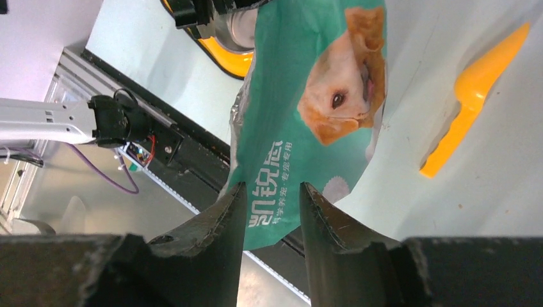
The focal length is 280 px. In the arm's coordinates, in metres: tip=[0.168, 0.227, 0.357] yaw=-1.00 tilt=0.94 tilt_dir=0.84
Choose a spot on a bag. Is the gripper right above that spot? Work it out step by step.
Bag: pixel (306, 115)
Going straight down, the gripper lands at: (341, 166)
Error right in the picture ≈ 0.006 m (as if seen from straight overhead; perspective puts the point's pixel left of the landing spot)
Error up in the picture ≈ 0.046 m
Picture right, in the arm's axes = (cos(yaw), sin(yaw)) = (cos(-1.00), sin(-1.00)) = (0.540, -0.841)
Picture up, in the arm's axes = (-sin(yaw), cos(yaw)) = (0.841, 0.540)
Move = error right × picture right + error up × picture up = 0.006 × (0.540, -0.841) + 0.046 × (0.841, 0.540) = (0.042, 0.020) m
New position = tip + move = (0.168, 0.227) + (0.042, 0.020) = (0.210, 0.247) m
Length of the move = √(0.042² + 0.020²) = 0.047 m
Lined up (within 0.02 m)? 0.047 ≥ 0.02, so no
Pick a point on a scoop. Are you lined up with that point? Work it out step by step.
Scoop: pixel (478, 78)
Going straight down, the gripper lands at: (341, 166)
Error right in the picture ≈ 0.185 m
Error up in the picture ≈ 0.121 m
Picture right, in the arm's axes = (cos(yaw), sin(yaw)) = (cos(-1.00), sin(-1.00)) = (0.540, -0.841)
Picture up, in the arm's axes = (-sin(yaw), cos(yaw)) = (0.841, 0.540)
Move = error right × picture right + error up × picture up = 0.185 × (0.540, -0.841) + 0.121 × (0.841, 0.540) = (0.202, -0.090) m
New position = tip + move = (0.168, 0.227) + (0.202, -0.090) = (0.370, 0.137) m
Length of the move = √(0.202² + (-0.090)²) = 0.221 m
Lined up (within 0.02 m)? 0.221 ≥ 0.02, so no
